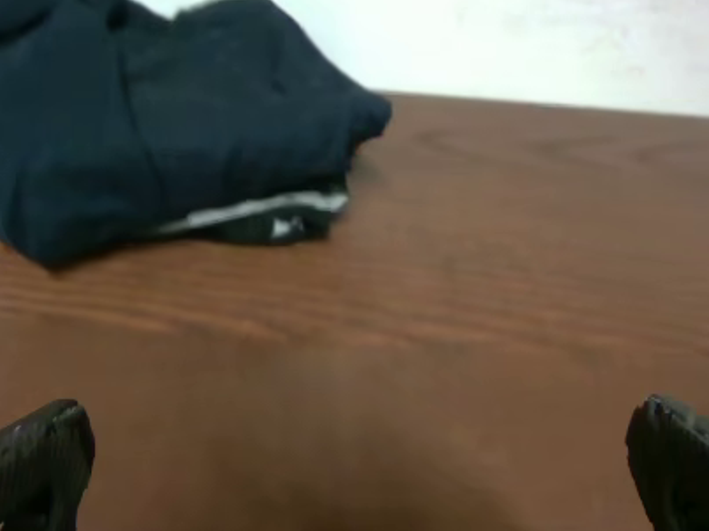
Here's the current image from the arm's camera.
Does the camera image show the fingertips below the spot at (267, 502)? Nope.
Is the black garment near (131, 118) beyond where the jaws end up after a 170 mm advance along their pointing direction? Yep.
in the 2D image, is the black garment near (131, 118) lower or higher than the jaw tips Higher.
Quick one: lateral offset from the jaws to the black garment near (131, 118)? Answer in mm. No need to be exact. 128 to the left
